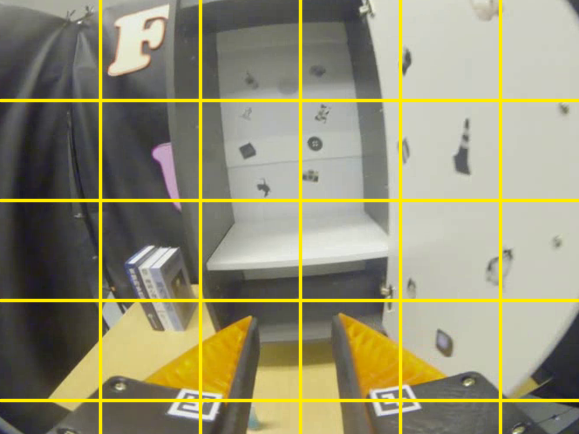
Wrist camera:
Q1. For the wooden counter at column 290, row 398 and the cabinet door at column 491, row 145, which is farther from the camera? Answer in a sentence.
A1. I think the wooden counter.

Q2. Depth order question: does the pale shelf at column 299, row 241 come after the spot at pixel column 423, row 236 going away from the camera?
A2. Yes

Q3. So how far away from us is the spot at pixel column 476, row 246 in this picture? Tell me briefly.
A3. About 9.3 inches.

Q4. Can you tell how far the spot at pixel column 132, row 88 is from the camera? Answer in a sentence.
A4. It's about 31.1 inches away.

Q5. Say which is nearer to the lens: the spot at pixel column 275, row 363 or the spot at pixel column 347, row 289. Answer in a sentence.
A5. That would be the spot at pixel column 275, row 363.

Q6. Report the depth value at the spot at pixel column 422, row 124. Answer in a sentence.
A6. It's 12.4 inches away.

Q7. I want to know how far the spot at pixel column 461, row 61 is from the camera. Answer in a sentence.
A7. I'd estimate 7.9 inches.

